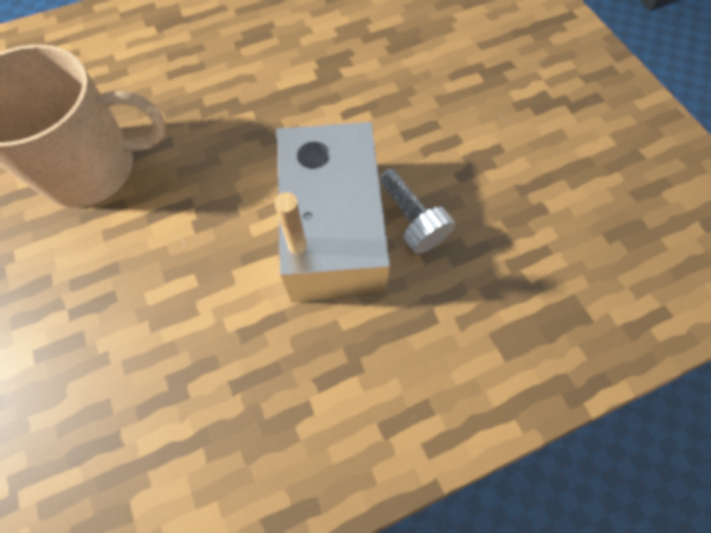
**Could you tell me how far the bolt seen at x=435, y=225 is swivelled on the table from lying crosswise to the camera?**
~59 degrees.

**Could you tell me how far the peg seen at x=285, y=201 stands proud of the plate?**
~0.06 m.

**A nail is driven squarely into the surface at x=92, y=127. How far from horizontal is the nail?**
~2 degrees.

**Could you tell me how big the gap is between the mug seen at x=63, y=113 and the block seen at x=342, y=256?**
~0.10 m.

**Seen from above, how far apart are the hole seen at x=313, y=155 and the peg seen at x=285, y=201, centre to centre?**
~0.08 m.

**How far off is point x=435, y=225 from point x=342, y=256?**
~0.08 m.

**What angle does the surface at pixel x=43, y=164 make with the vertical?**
~3 degrees.

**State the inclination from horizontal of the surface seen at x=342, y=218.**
~0 degrees.

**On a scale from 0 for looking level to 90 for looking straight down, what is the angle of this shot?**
~66 degrees.

